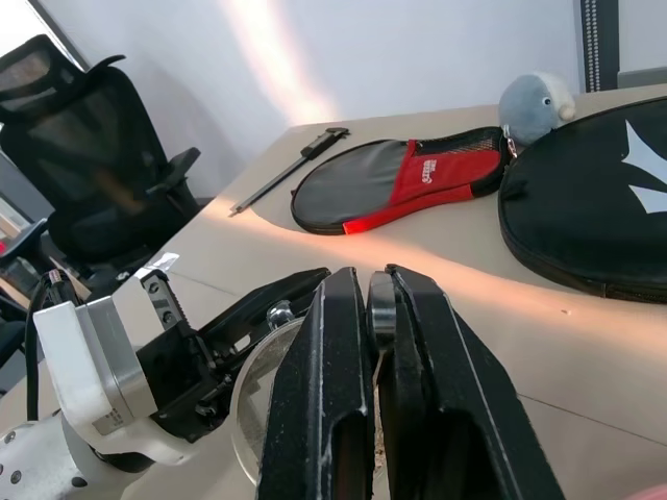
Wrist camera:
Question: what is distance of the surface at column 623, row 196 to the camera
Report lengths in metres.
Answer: 0.311 m

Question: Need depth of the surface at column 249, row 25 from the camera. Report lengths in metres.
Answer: 0.936 m

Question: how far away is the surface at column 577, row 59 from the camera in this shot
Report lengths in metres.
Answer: 0.652 m

